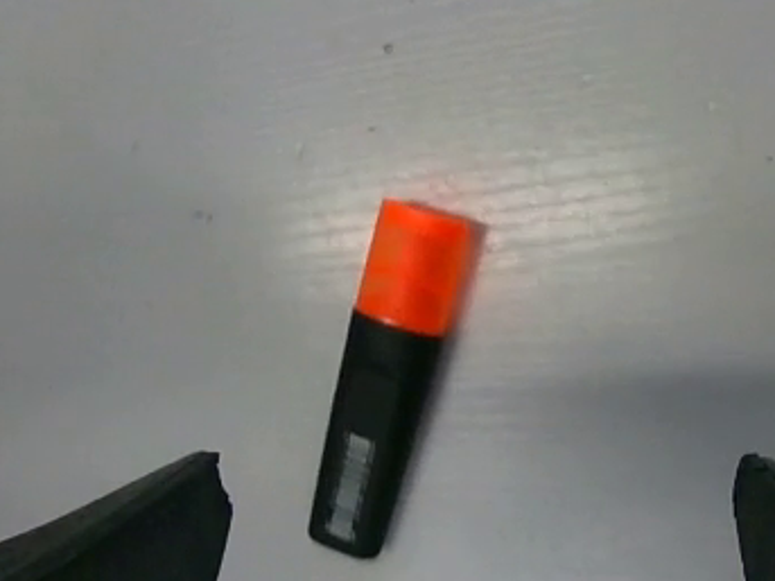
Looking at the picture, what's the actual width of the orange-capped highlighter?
26 millimetres
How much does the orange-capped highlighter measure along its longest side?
104 millimetres
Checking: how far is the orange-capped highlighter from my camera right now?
242 millimetres
